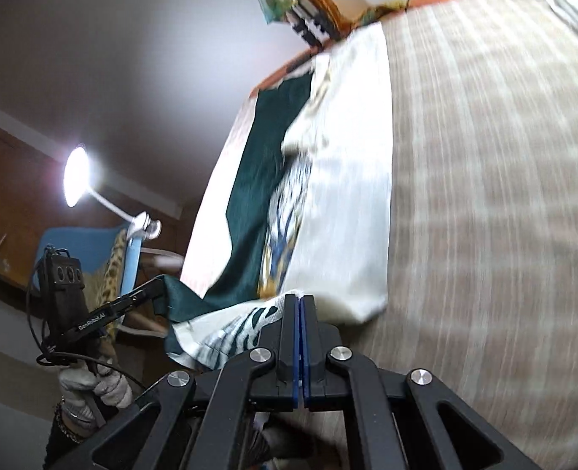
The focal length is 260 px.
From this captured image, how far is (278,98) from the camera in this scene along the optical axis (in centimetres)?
44.2

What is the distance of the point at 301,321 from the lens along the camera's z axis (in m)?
0.10

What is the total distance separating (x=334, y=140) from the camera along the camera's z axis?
0.27m

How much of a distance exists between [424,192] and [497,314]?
0.10 metres

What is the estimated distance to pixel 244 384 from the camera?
62mm

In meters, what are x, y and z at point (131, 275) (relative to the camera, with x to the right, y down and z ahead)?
(-0.438, 0.111, 0.613)

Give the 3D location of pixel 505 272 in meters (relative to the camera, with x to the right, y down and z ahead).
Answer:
(0.129, 0.022, 0.112)

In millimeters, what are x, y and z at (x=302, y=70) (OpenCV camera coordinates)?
(26, -323, 433)

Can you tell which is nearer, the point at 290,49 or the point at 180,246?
the point at 290,49

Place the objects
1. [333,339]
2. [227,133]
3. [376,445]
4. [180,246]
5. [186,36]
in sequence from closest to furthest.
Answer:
[376,445]
[333,339]
[186,36]
[227,133]
[180,246]

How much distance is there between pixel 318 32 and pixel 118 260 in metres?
0.76

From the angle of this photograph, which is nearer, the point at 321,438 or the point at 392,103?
the point at 321,438

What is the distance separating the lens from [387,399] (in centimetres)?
5.5

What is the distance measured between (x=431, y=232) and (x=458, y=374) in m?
0.10

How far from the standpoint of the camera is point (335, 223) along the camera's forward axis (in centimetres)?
21.8

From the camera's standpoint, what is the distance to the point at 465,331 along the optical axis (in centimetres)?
11.9

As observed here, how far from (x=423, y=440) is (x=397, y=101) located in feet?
0.90

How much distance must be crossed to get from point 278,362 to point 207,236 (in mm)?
375

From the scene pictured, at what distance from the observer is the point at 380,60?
27.2cm

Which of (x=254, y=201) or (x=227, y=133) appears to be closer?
(x=254, y=201)

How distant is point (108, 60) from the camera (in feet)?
1.73

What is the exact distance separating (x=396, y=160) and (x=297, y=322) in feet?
0.56

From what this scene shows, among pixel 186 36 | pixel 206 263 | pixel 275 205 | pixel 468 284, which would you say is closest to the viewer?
pixel 468 284
